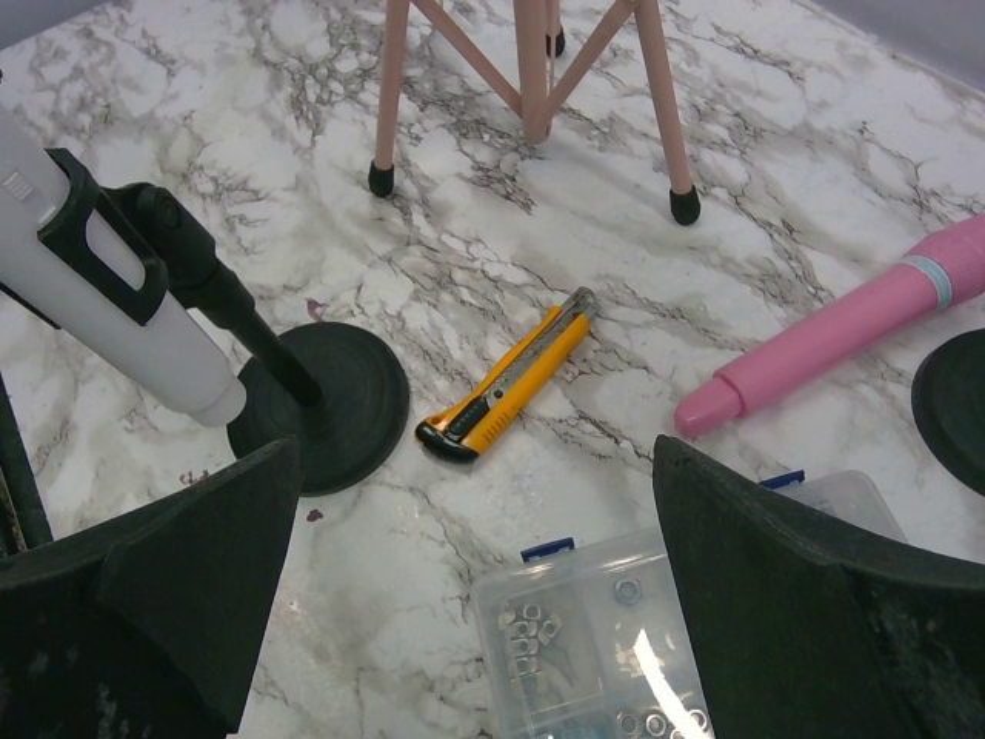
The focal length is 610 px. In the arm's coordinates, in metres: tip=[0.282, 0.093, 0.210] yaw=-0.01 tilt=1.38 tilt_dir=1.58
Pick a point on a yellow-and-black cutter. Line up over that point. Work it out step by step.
Yellow-and-black cutter: pixel (508, 382)
Where the gripper would land: (514, 576)
Gap right in the picture ≈ -0.003 m
Gap up in the picture ≈ 0.119 m
Picture right, in the arm's axes = (cos(yaw), sin(yaw)) = (cos(-0.01), sin(-0.01)) = (1.000, -0.010)
Picture up, in the arm's axes = (-sin(yaw), cos(yaw)) = (0.010, 1.000)
Move = gap right × picture right + gap up × picture up = -0.003 × (1.000, -0.010) + 0.119 × (0.010, 1.000) = (-0.002, 0.119) m
Goal = tip + move = (0.282, 0.093) + (-0.002, 0.119) = (0.280, 0.212) m
Length of the move = √((-0.002)² + 0.119²) = 0.119 m
Lined up before the move (within 0.02 m)? 0.119 ≥ 0.02, so no
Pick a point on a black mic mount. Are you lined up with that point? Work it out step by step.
Black mic mount: pixel (316, 408)
Where the gripper would land: (514, 576)
Gap right in the picture ≈ -0.120 m
Gap up in the picture ≈ 0.107 m
Picture right, in the arm's axes = (cos(yaw), sin(yaw)) = (cos(-0.01), sin(-0.01)) = (1.000, -0.010)
Picture up, in the arm's axes = (-sin(yaw), cos(yaw)) = (0.010, 1.000)
Move = gap right × picture right + gap up × picture up = -0.120 × (1.000, -0.010) + 0.107 × (0.010, 1.000) = (-0.119, 0.108) m
Goal = tip + move = (0.282, 0.093) + (-0.119, 0.108) = (0.163, 0.201) m
Length of the move = √((-0.119)² + 0.108²) = 0.161 m
Lined up (within 0.02 m)? 0.161 ≥ 0.02, so no
